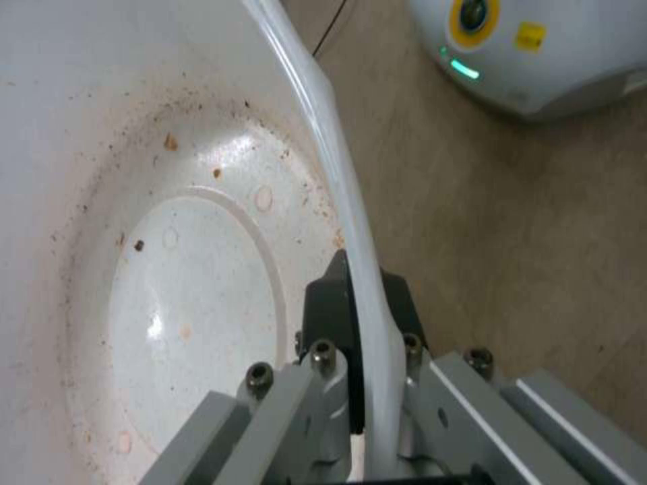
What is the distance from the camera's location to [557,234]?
696mm

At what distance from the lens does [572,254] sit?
684 mm

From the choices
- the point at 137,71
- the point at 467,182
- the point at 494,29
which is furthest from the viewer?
the point at 467,182

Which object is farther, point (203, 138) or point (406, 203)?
point (406, 203)

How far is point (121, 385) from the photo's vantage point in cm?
19.7

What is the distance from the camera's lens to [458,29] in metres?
0.579

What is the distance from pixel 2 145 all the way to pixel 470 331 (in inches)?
33.06

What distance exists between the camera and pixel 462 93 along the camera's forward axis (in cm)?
78.5

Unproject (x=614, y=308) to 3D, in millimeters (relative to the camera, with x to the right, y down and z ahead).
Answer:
(580, 97, 650)

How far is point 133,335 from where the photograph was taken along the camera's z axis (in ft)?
0.649

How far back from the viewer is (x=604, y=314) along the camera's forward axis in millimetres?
659

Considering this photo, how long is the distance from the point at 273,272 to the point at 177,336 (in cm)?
6.6

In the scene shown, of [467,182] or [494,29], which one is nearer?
[494,29]

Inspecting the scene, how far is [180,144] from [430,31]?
0.588 metres

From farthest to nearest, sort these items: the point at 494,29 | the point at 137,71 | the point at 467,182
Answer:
the point at 467,182
the point at 494,29
the point at 137,71

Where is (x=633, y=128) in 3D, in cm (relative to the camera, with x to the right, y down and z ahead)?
(59.4, -16.5, 62.8)

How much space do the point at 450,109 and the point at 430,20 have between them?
22.5 centimetres

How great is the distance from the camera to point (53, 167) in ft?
0.588

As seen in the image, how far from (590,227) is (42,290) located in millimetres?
856

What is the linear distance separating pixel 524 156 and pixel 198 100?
75.2 cm

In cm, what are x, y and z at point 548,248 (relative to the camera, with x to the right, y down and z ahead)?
(48.5, 0.9, 70.5)

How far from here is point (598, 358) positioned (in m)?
0.667
